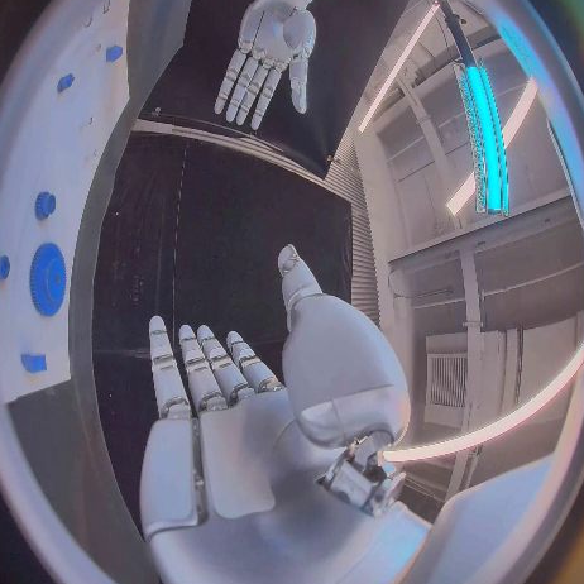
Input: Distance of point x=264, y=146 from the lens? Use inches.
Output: 35.2
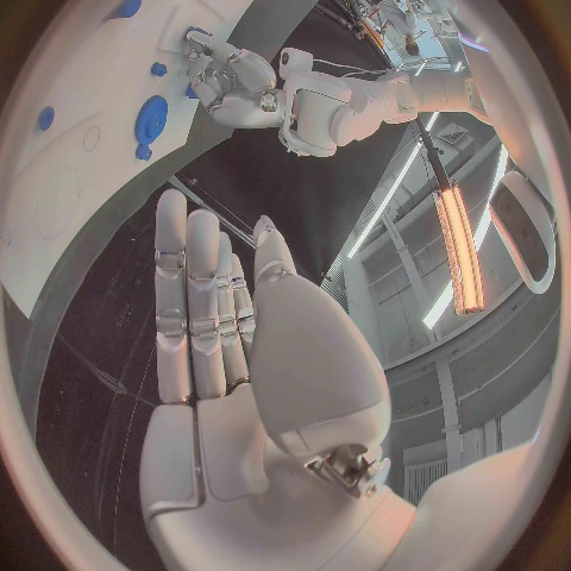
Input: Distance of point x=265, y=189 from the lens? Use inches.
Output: 42.8
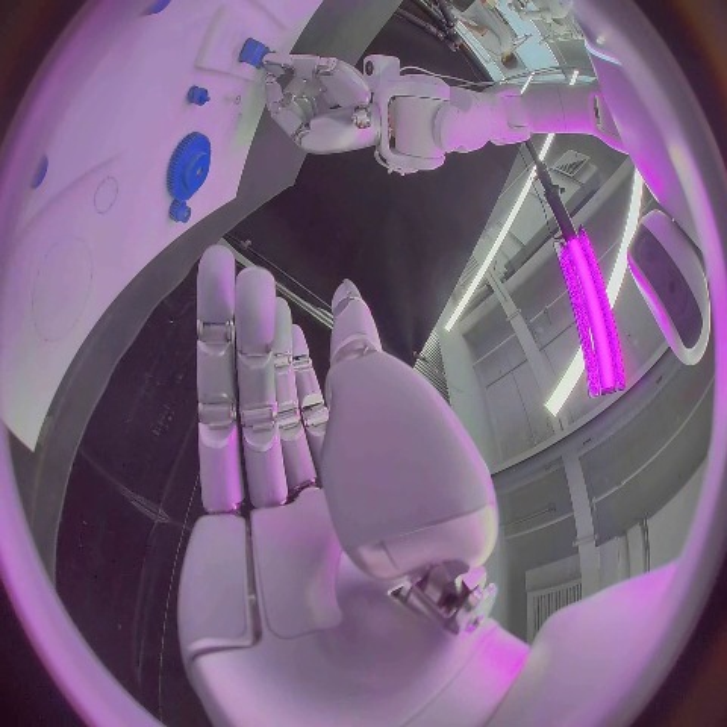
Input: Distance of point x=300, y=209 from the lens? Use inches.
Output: 38.1
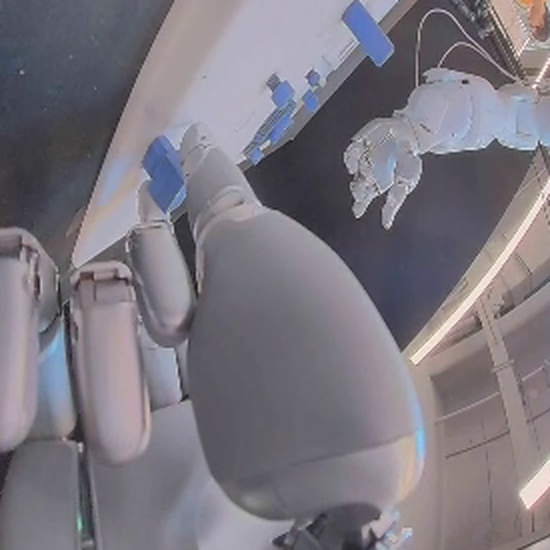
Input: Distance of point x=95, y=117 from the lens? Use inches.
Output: 2.9
